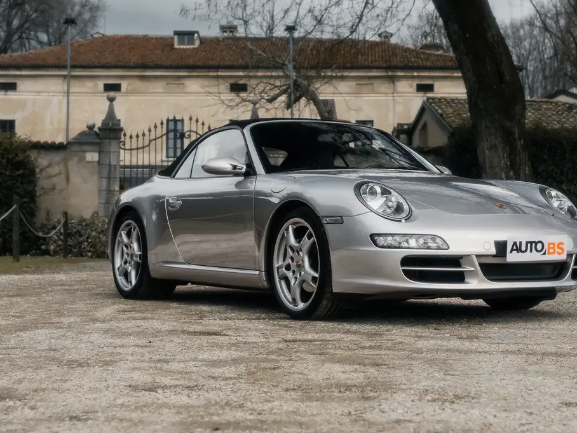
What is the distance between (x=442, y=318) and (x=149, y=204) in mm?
2727

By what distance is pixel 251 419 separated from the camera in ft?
11.9

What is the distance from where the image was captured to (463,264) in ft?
20.8

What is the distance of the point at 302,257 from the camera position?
270 inches

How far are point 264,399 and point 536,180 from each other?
2737 cm

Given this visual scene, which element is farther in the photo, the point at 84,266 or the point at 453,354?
the point at 84,266

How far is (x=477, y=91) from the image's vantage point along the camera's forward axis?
15.5 m

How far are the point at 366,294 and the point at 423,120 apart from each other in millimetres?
36441

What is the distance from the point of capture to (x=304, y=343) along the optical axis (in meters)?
5.67

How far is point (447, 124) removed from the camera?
35731mm

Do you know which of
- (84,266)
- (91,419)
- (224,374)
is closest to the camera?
(91,419)

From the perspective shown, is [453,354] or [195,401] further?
[453,354]

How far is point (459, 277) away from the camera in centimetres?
635

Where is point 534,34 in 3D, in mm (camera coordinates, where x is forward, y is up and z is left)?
(54081, 9157, -12359)

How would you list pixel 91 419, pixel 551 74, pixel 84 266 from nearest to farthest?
pixel 91 419, pixel 84 266, pixel 551 74

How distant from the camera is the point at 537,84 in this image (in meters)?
55.4

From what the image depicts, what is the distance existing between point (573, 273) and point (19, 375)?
3630 mm

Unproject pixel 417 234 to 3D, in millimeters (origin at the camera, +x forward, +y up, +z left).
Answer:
(6299, -107, -754)

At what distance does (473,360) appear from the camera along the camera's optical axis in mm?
4958

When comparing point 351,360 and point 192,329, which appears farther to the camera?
point 192,329

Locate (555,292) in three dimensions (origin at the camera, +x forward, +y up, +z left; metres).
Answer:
(6.88, -0.49, -1.71)

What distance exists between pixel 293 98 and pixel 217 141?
30.0 metres

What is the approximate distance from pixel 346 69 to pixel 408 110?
12.3ft
